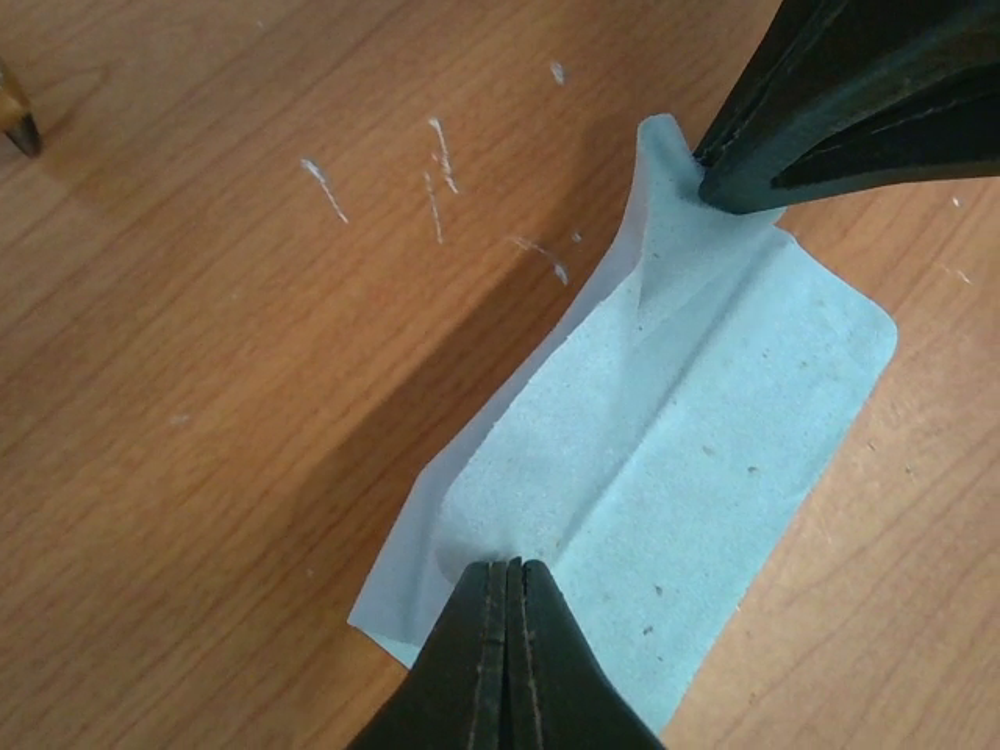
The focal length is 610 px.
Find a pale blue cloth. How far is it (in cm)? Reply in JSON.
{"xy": [688, 453], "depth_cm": 14.3}
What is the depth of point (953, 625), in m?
0.144
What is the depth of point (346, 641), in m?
0.128
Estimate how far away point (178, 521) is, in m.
0.129
